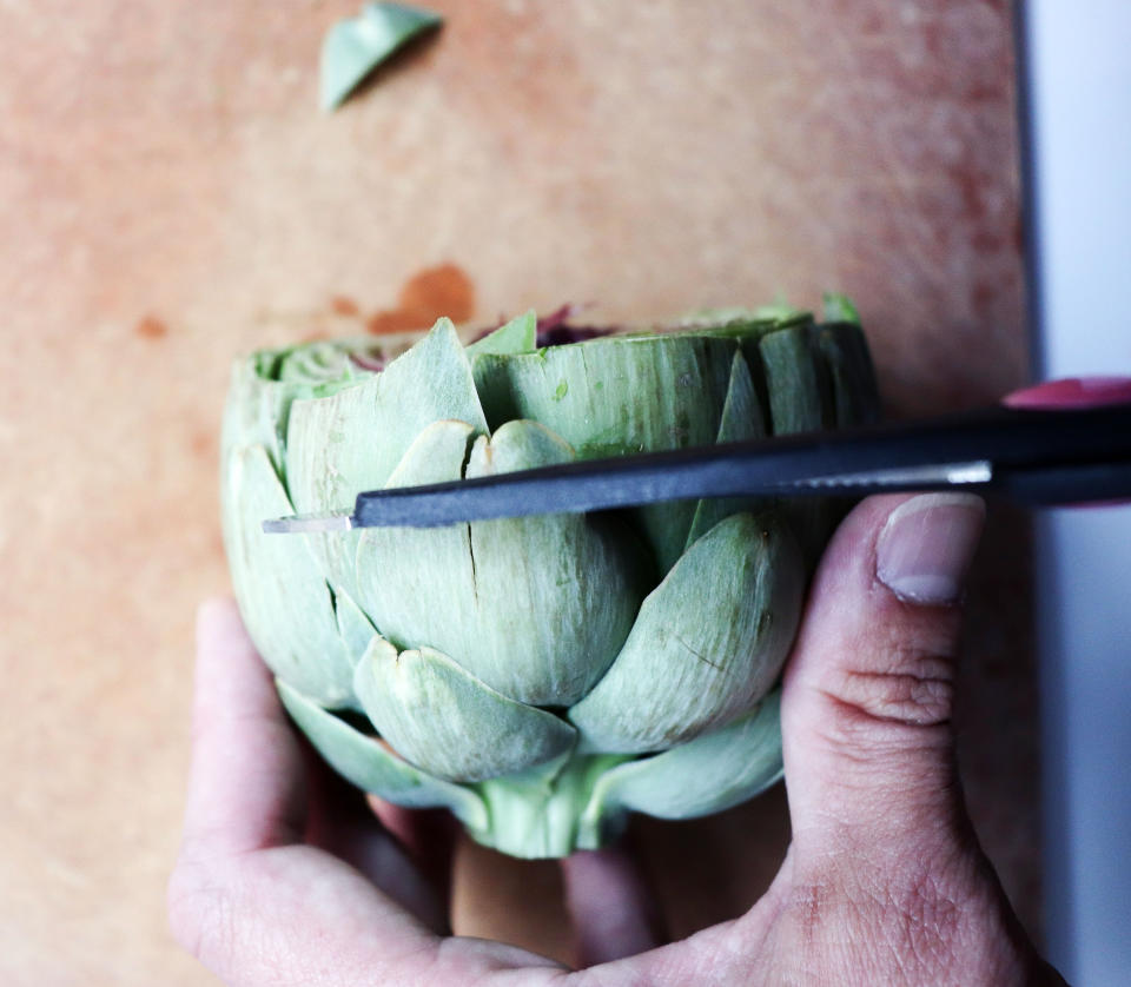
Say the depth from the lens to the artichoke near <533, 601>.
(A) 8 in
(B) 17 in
A
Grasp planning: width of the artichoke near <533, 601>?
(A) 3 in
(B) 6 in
A
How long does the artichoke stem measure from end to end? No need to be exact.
1 in
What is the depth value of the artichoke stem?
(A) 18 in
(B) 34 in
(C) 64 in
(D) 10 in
D
